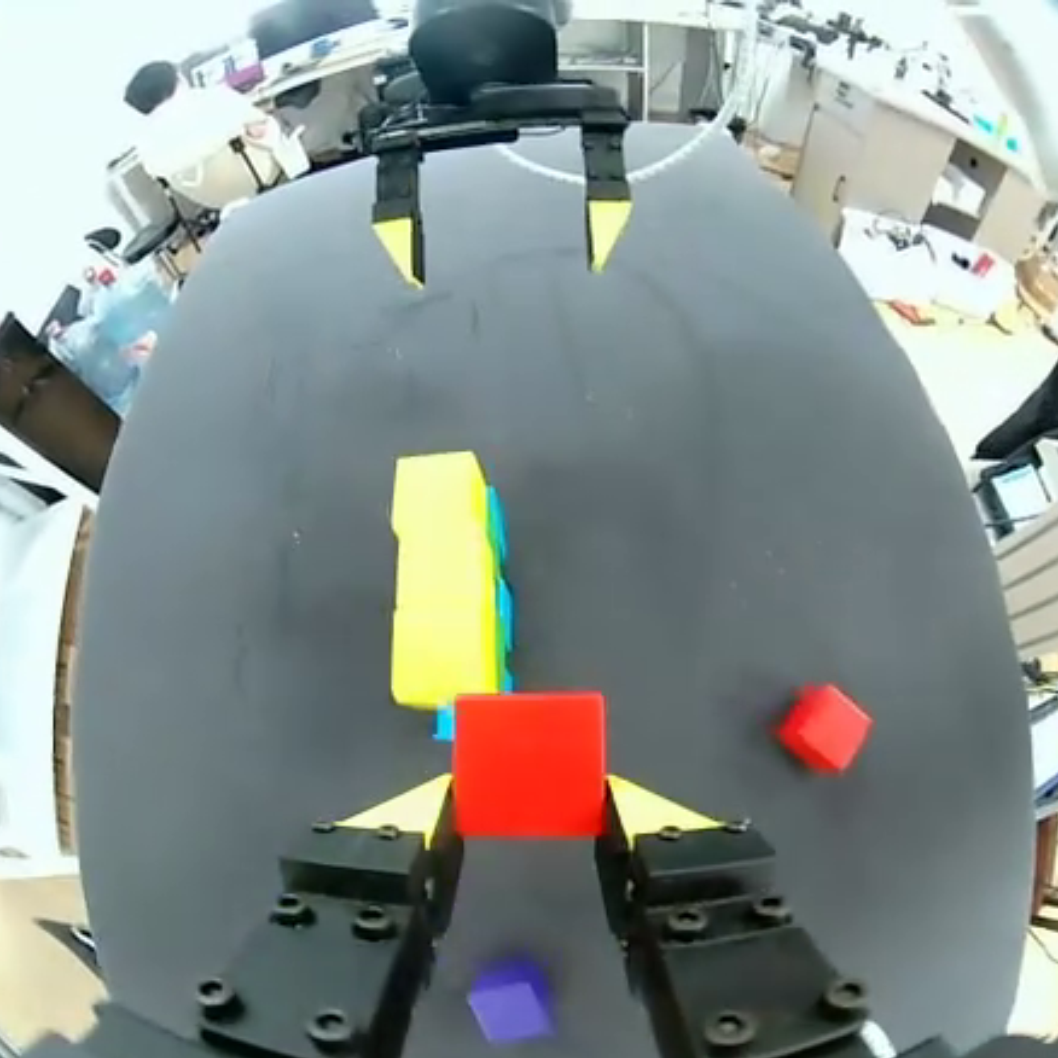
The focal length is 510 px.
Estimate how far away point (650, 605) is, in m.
0.255
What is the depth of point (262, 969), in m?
0.048
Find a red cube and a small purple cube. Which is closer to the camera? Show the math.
Red cube: pixel (530, 750), depth: about 10.1 cm
Small purple cube: pixel (508, 1001), depth: about 17.4 cm
Compare the depths: 10.1 < 17.4
Closer to the camera: red cube
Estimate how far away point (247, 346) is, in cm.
35.0
